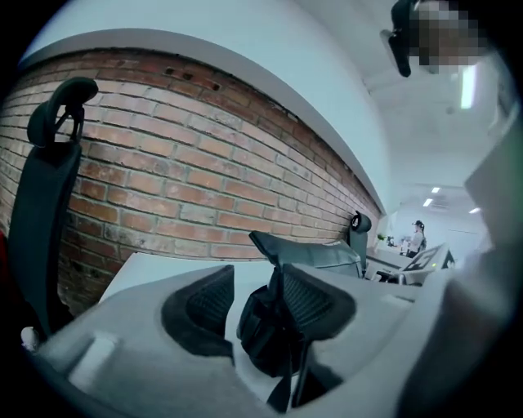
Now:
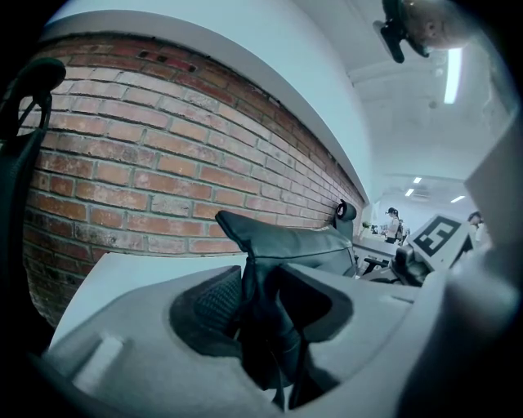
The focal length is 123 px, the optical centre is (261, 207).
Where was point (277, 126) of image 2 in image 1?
[295, 142]
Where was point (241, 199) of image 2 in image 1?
[260, 210]
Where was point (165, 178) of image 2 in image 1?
[194, 190]
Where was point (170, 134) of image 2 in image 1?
[198, 150]
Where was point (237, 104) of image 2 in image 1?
[258, 122]
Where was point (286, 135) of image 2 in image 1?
[303, 150]
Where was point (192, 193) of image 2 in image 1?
[217, 204]
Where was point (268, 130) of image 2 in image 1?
[287, 145]
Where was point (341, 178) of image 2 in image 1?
[358, 189]
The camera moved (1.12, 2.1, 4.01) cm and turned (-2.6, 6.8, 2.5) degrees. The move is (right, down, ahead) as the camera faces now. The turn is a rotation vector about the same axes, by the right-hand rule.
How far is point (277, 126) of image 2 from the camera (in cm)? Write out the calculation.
In image 1: (295, 142)
Lens distortion: too large to triangulate
Estimated depth ≈ 50.2 cm
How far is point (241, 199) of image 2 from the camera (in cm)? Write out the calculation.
In image 1: (260, 210)
Lens distortion: small
Without the rotation = (260, 210) rotated by (2.6, -6.8, -2.5) degrees = (245, 205)
Parallax in y = 205 − 199 = 6 px, too small to triangulate
Estimated depth ≈ 44.6 cm
